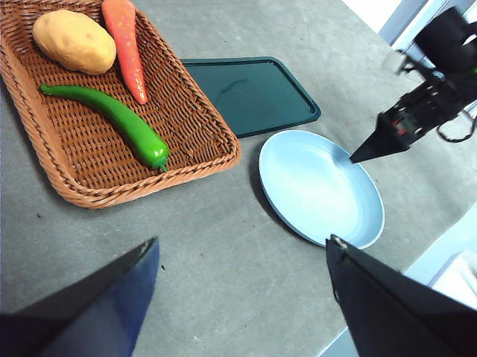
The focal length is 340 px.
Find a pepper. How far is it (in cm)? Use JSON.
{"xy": [112, 119], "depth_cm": 38.0}
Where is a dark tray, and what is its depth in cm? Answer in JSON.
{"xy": [250, 94], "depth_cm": 55.8}
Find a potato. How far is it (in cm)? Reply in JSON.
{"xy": [74, 41], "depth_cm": 38.8}
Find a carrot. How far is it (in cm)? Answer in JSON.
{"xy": [122, 44], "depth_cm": 42.0}
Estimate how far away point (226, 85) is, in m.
0.546
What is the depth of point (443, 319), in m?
0.069
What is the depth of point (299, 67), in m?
0.687
